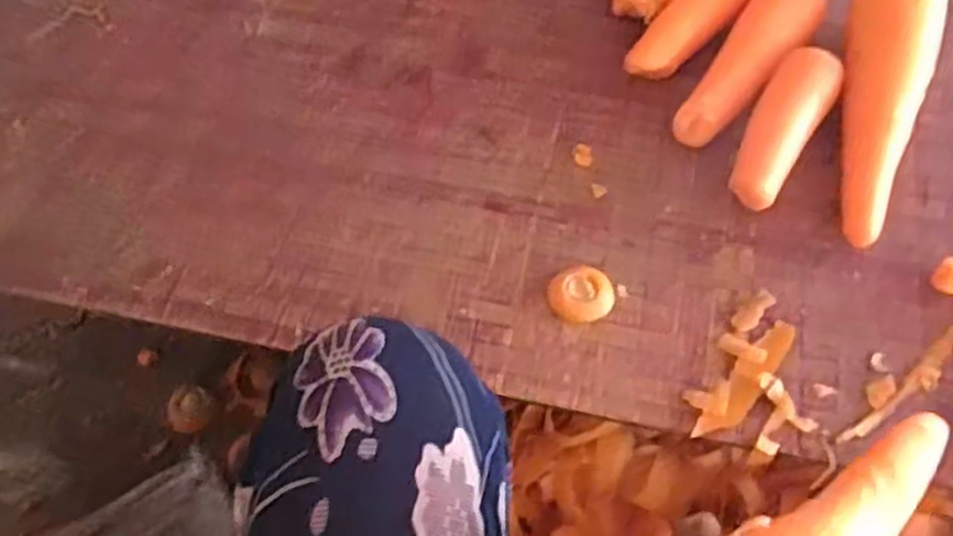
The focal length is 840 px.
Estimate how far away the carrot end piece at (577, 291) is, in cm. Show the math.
Edges: (546, 294), (616, 294)
True size ≈ 4.2 cm
Size in pixels = 616 − 546 = 70 px
Distance = focal length × true size ÷ size in pixels = 840 × 4.2 ÷ 70 = 50.4 cm
